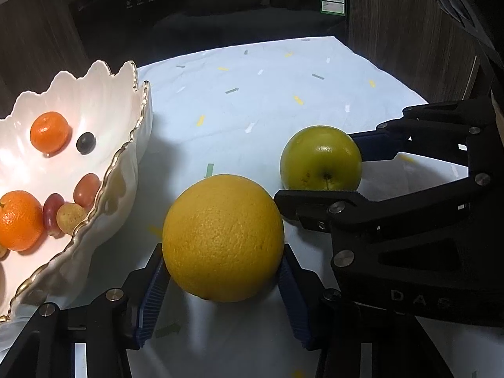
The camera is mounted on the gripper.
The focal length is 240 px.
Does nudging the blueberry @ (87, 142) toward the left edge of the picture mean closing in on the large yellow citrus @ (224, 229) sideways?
no
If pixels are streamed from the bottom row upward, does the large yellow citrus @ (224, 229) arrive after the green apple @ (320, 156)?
no
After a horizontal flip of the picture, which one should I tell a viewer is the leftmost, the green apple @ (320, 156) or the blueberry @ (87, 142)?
the green apple
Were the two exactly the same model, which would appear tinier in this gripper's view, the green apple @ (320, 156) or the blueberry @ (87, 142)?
the blueberry
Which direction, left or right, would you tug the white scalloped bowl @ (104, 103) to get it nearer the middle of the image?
right
